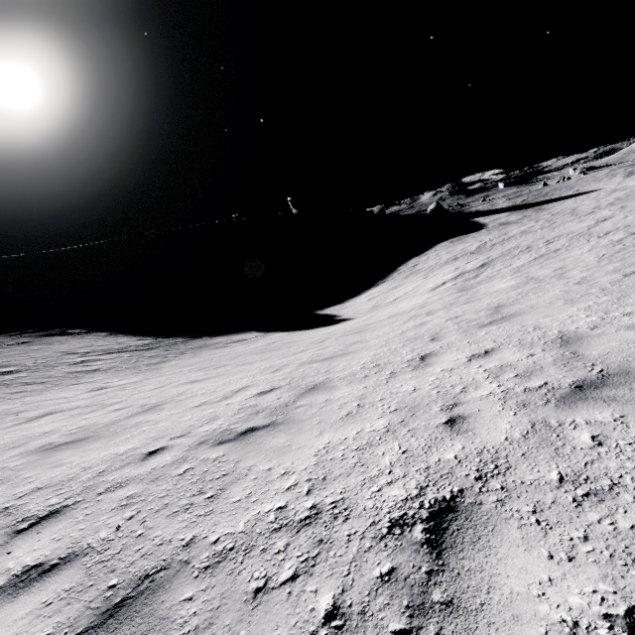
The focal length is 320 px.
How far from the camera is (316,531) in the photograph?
91.9 inches

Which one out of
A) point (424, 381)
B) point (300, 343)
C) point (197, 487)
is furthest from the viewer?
point (300, 343)

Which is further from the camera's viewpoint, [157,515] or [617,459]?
[157,515]

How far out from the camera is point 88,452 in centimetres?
533

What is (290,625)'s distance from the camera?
5.65ft

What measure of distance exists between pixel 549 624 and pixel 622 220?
75.2 ft

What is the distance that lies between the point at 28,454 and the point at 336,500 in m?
6.35

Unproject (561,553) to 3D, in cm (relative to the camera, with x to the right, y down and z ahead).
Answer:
(133, 128, 173)

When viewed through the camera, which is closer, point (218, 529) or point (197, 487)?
point (218, 529)

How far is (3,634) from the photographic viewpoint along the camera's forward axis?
211 centimetres

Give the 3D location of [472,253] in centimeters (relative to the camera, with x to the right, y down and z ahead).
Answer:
(1368, -564, 2797)

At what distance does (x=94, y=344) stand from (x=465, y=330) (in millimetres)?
27442

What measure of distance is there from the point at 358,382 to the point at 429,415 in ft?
6.98

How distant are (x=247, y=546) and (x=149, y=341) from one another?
2594 centimetres

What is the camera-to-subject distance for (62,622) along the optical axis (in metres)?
2.11

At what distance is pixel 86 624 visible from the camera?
2.05 m

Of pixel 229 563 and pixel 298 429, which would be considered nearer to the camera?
pixel 229 563

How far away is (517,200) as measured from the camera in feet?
197

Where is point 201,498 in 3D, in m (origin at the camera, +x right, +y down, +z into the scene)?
(-1.16, 1.82, 3.19)

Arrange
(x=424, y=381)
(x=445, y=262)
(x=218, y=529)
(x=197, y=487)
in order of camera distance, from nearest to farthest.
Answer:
(x=218, y=529)
(x=197, y=487)
(x=424, y=381)
(x=445, y=262)

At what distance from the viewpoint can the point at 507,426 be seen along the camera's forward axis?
9.72ft

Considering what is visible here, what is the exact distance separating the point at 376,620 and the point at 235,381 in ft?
23.8

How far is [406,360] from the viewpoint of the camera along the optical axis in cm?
618
